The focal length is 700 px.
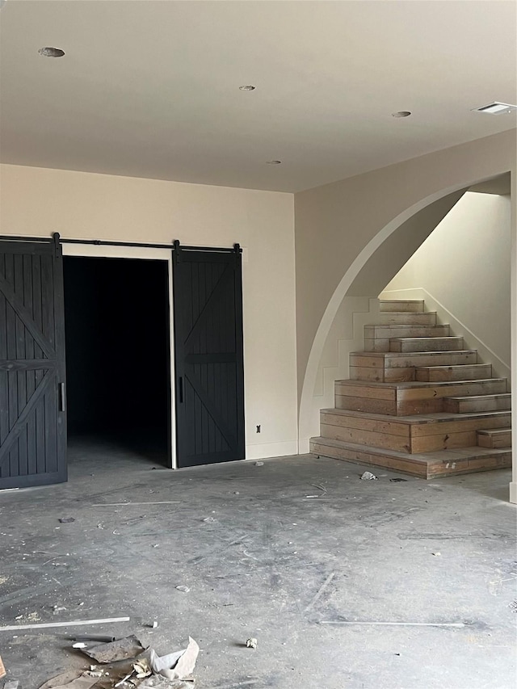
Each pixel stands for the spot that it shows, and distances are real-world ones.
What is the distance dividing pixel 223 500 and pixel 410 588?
2.25 m

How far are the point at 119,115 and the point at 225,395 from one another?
336 centimetres

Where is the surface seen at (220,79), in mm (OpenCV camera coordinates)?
(-225, -1585, 4188)

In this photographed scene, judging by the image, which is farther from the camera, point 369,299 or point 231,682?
point 369,299

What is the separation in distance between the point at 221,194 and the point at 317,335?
1808 mm

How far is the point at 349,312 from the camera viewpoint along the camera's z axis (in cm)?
798

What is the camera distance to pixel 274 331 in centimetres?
771

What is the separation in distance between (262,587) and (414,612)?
0.82 m

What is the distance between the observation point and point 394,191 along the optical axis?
641 centimetres

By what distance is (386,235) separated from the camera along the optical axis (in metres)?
6.70

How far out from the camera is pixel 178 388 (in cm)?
710

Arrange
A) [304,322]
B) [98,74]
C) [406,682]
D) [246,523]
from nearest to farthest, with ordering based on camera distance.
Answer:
[406,682] → [98,74] → [246,523] → [304,322]

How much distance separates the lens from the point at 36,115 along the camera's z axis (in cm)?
484

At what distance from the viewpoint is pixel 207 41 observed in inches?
143

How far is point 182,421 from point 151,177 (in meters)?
2.44

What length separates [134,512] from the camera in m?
5.39

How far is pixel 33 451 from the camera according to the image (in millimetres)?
6352

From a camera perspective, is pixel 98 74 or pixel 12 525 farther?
pixel 12 525

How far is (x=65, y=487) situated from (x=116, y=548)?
196 cm

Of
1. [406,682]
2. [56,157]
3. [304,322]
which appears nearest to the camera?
[406,682]

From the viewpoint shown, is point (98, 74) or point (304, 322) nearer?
point (98, 74)

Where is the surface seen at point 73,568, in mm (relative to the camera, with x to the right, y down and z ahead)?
(-1096, 1328, 4156)

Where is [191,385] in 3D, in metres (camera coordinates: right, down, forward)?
(-0.69, 0.42, 7.18)
